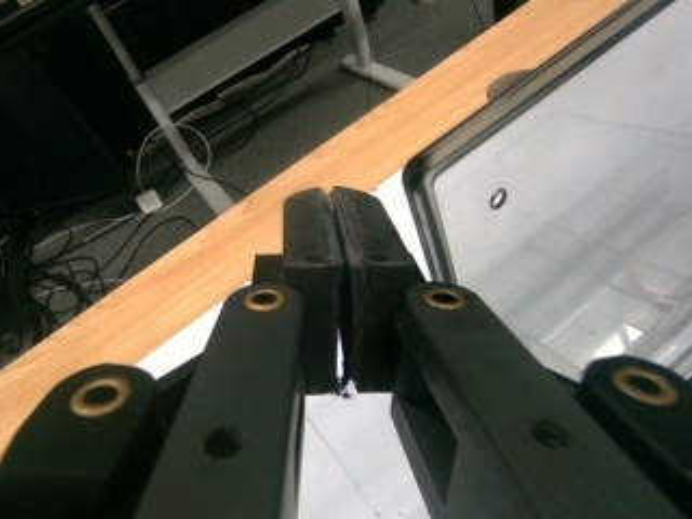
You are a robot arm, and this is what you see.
the point at <98, 65> range from camera (m): 1.26
the point at <42, 251> z-depth (m): 1.57
3D distance between the point at <98, 65> and the point at <202, 31> (m): 0.33
closest between the point at <174, 455> and the point at <202, 31>: point at <174, 455>
closest between the point at <42, 275> and the point at <50, 50>: point at <50, 50>
the point at <42, 275>–the point at <411, 496> distance (m): 1.66
the point at <411, 496> distance from viewpoint (m): 0.19
